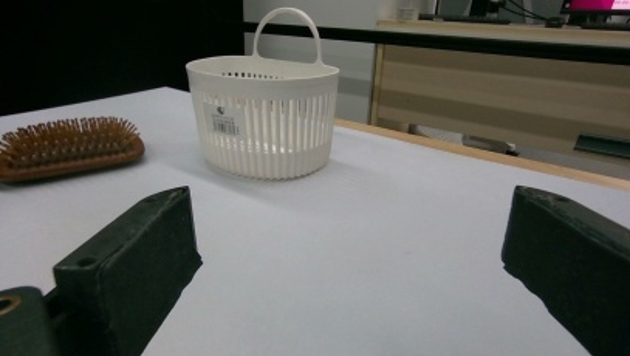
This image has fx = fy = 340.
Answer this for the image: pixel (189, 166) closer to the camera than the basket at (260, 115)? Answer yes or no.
No
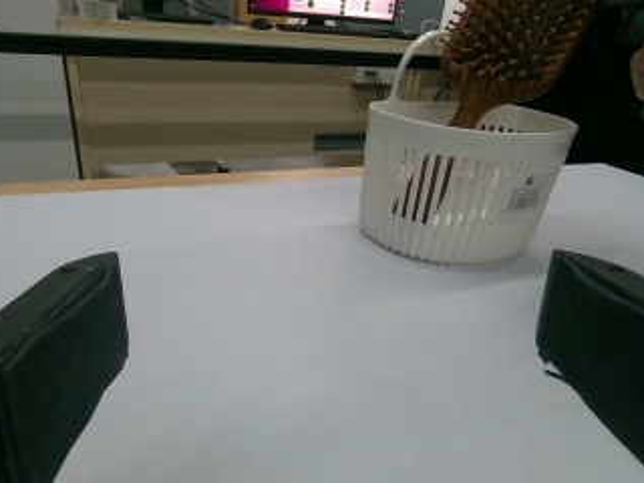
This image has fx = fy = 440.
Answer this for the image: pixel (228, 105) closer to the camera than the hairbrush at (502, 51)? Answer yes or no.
No
